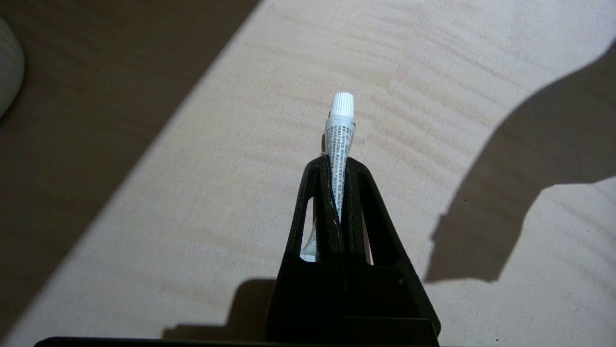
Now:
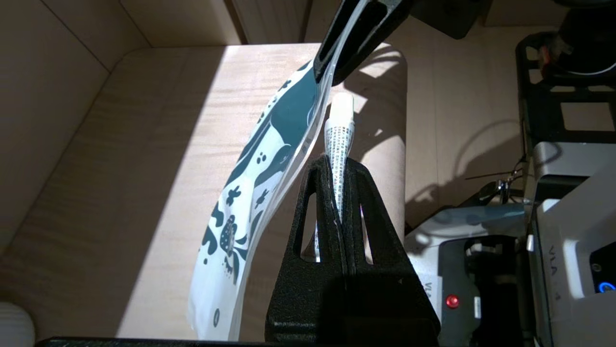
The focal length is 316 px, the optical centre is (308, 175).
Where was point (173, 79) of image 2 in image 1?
out of view
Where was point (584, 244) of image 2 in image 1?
out of view
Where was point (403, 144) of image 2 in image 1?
out of view
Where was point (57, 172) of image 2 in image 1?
out of view
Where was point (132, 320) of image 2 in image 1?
[205, 102]
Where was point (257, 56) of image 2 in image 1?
out of view
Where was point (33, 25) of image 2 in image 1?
out of view
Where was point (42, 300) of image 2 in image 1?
[45, 26]
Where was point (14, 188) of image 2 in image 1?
out of view
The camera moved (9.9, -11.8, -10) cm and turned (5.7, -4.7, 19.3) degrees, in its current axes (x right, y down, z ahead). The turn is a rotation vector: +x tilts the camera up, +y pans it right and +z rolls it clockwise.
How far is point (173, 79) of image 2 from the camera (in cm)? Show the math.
Same point in image 1: out of view, so can't triangulate
Depth by eye ≈ 37.6 cm
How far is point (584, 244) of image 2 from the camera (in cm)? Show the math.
Same point in image 1: out of view, so can't triangulate
Depth by eye ≈ 33.7 cm
